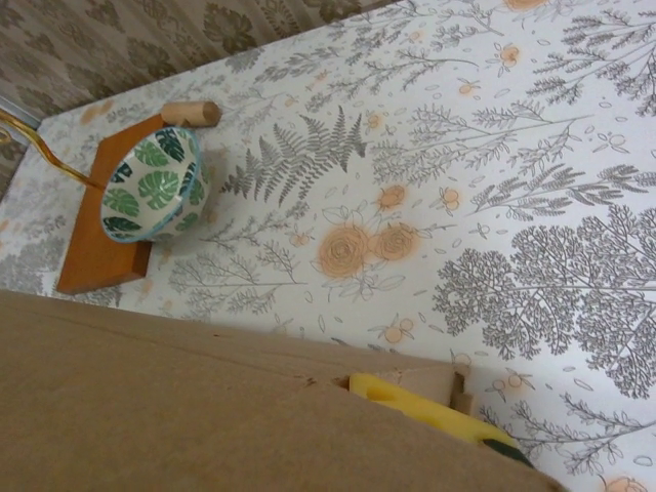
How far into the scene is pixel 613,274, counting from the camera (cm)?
Close to 22 cm.

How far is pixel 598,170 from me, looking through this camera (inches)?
Maybe 10 in.

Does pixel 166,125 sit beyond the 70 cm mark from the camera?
no

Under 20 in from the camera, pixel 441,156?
yes

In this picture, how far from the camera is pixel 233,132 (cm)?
That's 43 cm.

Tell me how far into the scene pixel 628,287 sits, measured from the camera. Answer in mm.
The camera is 219 mm from pixel 628,287.

